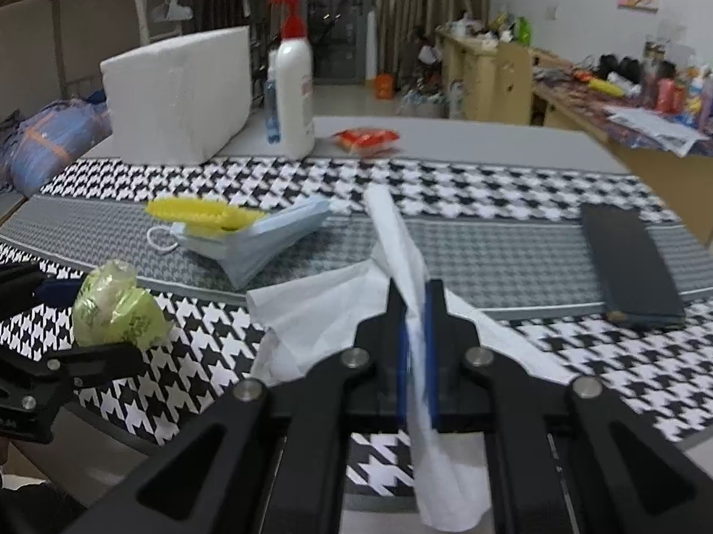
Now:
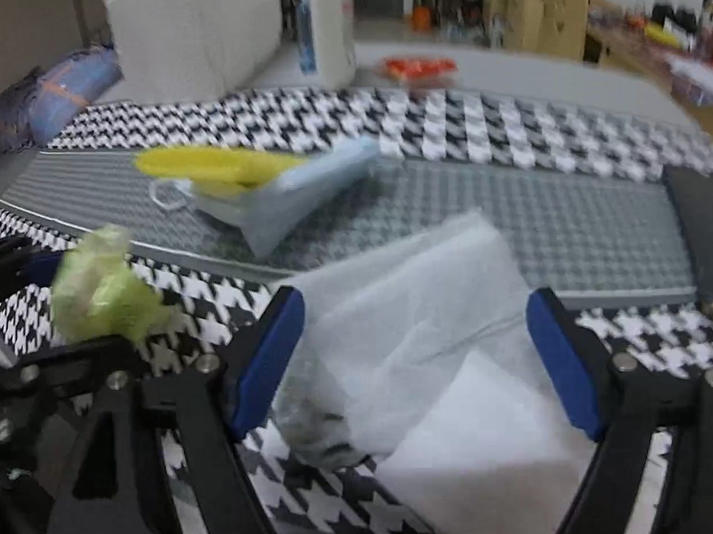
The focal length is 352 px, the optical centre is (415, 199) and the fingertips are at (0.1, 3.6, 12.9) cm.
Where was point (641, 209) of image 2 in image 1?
[554, 243]
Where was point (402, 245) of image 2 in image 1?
[340, 271]
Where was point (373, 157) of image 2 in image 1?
[325, 213]
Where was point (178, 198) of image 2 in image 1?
[170, 242]
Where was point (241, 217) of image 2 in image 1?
[224, 253]
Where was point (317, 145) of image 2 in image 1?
[280, 204]
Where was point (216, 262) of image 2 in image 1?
[203, 291]
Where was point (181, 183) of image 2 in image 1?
[175, 228]
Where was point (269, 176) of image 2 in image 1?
[245, 223]
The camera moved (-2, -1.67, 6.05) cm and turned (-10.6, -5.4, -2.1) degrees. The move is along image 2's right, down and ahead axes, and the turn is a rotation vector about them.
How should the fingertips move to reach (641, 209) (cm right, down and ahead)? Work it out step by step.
In image 1: (554, 243)
Lens distortion: too large to triangulate
Estimated depth: about 22.5 cm
Right of the camera: about 17.1 cm
Down from the camera: about 0.7 cm
Offset = (right, down, depth) - fingertips = (17.1, 0.7, 22.5) - (0.1, 3.6, 12.9) = (17.0, -2.9, 9.6) cm
Is that point where the fingertips would close? no
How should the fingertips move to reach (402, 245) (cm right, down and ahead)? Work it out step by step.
In image 1: (340, 271)
Lens distortion: too large to triangulate
Estimated depth: about 15.0 cm
Right of the camera = (x - centre x) * depth / focal length = (402 - 415) * 15.0 / 352 = -0.6 cm
Down from the camera = (y - centre y) * depth / focal length = (245 - 199) * 15.0 / 352 = 2.0 cm
Offset = (right, down, depth) - fingertips = (-0.6, 2.0, 15.0) - (0.1, 3.6, 12.9) = (-0.7, -1.6, 2.1) cm
Is that point where the fingertips would close? no
